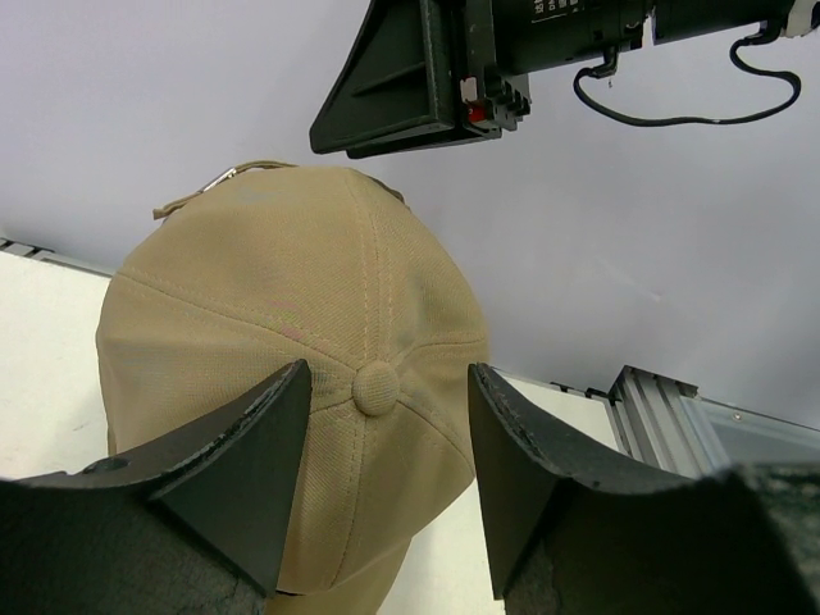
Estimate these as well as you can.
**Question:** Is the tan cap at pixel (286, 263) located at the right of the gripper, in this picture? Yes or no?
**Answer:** No

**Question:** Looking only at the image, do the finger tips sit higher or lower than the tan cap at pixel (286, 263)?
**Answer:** The finger tips are lower in the image.

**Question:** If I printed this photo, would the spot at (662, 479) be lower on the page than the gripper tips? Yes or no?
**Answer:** Yes.

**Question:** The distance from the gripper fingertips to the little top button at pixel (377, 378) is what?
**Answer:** roughly 1.3 centimetres

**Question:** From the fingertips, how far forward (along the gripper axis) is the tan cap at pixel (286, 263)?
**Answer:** Roughly 3.5 centimetres ahead of the tips.

